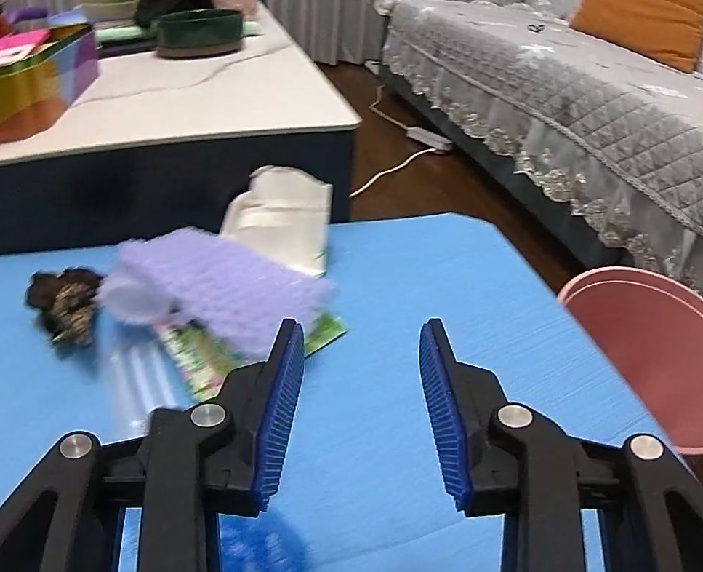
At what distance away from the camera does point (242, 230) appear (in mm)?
360

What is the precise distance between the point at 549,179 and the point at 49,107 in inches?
33.31

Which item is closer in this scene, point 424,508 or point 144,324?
point 424,508

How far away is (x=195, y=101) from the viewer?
396 millimetres

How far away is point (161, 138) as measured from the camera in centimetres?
32.5

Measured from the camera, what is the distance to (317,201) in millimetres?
354

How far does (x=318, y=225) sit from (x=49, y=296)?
21.7 centimetres

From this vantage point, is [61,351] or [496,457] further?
[61,351]

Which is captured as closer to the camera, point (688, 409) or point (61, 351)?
point (61, 351)

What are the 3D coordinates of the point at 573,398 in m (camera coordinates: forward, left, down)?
(0.278, -0.152, 0.083)

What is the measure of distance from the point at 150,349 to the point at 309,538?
167 millimetres

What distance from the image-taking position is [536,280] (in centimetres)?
37.3

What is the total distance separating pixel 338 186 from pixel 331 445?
23.6cm

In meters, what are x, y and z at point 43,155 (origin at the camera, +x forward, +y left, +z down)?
(0.300, 0.262, -0.099)

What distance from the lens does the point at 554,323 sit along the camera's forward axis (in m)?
0.334

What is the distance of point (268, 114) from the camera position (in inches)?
14.64

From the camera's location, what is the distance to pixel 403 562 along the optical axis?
199 mm
